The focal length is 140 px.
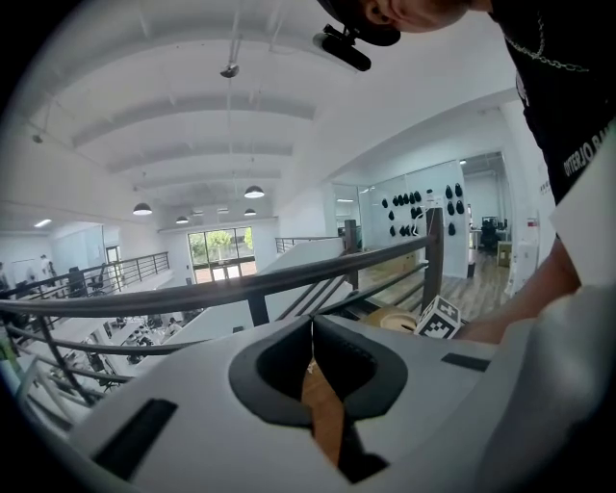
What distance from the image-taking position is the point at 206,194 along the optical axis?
527.9 cm

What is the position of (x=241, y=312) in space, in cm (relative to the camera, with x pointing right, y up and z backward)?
(-92.0, -90.2, -176.0)

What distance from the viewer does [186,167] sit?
3.247 m

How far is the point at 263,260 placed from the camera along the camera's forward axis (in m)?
7.059

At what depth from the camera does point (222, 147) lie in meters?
3.079

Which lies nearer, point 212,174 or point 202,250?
point 212,174

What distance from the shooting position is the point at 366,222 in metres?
3.966

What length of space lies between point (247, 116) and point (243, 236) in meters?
5.412

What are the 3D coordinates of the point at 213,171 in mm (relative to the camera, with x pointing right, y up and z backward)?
(-3170, 2451, -3989)

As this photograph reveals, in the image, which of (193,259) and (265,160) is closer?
(265,160)

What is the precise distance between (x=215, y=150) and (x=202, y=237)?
15.385 ft

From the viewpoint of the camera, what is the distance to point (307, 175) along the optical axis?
10.810 ft

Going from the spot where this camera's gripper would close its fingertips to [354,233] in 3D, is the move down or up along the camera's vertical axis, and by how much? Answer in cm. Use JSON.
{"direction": "up", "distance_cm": 26.3}

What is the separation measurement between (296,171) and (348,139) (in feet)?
7.316

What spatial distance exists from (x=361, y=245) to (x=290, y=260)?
2787mm

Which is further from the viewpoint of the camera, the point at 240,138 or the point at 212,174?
the point at 212,174

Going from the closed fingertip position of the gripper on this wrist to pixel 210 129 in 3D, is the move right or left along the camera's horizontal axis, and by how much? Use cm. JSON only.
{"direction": "left", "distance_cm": 223.2}

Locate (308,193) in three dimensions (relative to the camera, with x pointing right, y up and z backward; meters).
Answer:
(-0.020, 1.458, -3.865)

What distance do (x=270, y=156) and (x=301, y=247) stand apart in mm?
3498

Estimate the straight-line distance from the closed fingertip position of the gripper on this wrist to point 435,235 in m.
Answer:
1.555

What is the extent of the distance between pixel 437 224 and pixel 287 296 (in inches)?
78.14

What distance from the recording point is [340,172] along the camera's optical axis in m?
2.463

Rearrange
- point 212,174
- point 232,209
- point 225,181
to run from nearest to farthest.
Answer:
point 212,174 < point 225,181 < point 232,209

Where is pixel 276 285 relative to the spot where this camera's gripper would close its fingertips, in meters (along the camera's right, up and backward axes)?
(-0.133, -0.100, -0.433)

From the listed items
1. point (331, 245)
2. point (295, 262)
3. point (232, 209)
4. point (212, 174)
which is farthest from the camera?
point (232, 209)

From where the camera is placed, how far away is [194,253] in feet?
20.248

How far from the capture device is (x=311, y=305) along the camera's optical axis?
206.9 centimetres
